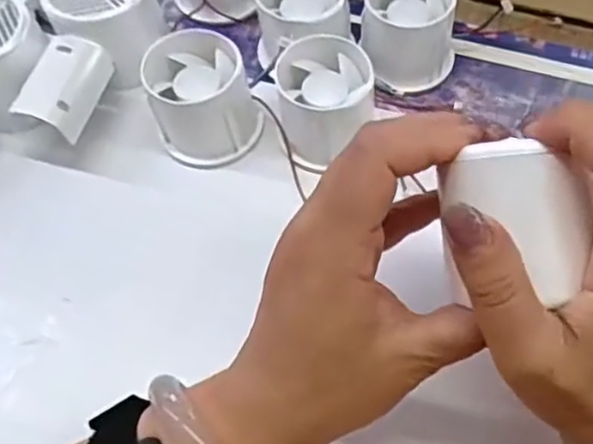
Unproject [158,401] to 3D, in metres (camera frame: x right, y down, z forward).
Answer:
(-0.050, 0.067, 0.260)

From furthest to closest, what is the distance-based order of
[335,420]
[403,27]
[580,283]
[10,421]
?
1. [403,27]
2. [10,421]
3. [335,420]
4. [580,283]

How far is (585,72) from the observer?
40.6 cm

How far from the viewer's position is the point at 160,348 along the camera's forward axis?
39.3 centimetres

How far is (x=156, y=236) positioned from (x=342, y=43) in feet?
0.487

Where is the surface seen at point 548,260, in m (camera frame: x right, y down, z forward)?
(0.087, 0.013, 0.225)

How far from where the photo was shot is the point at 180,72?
15.12 inches

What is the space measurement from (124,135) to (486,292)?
268 mm

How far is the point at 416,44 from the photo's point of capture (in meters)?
0.389

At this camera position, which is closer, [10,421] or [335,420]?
[335,420]

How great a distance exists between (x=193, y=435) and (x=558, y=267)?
144 mm

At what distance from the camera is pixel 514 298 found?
208 millimetres

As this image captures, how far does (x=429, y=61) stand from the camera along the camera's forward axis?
1.298ft

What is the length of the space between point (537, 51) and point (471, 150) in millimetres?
226

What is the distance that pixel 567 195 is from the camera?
218mm

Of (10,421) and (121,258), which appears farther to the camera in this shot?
(121,258)

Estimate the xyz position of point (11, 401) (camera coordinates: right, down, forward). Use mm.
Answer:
(-136, 88, 352)

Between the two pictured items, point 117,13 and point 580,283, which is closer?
point 580,283

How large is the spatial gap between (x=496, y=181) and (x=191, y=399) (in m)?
0.138

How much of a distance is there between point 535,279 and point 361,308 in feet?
0.202

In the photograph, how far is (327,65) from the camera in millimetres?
376

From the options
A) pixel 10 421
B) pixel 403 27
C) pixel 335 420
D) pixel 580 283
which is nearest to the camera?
pixel 580 283

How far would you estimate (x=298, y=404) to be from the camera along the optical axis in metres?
0.238
